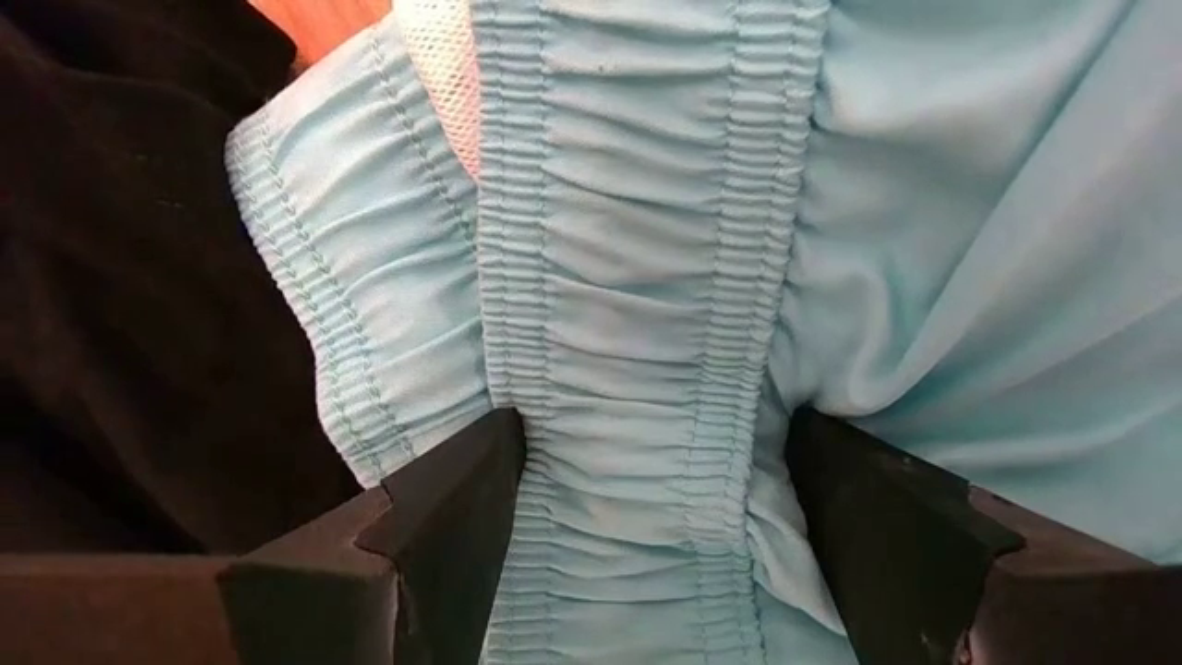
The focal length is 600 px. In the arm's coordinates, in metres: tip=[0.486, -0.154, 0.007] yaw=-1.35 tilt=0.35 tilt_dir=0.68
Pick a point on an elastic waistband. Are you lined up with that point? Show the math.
Elastic waistband: at (628, 483)
Where the gripper would land: (652, 436)
Gap right in the picture ≈ -0.003 m
Gap up in the picture ≈ -0.006 m
Picture right, in the arm's axes = (cos(yaw), sin(yaw)) = (cos(-1.35), sin(-1.35)) = (0.219, -0.976)
Picture up, in the arm's axes = (-sin(yaw), cos(yaw)) = (0.976, 0.219)
Move = gap right * picture right + gap up * picture up = -0.003 * (0.219, -0.976) + (-0.006) * (0.976, 0.219) = (-0.007, 0.002) m
New position = tip + move = (0.486, -0.154) + (-0.007, 0.002) = (0.479, -0.152) m
Length of the move = sqrt((-0.007)^2 + 0.002^2) = 0.007 m
Lined up (within 0.02 m)? 0.007 < 0.02, so yes
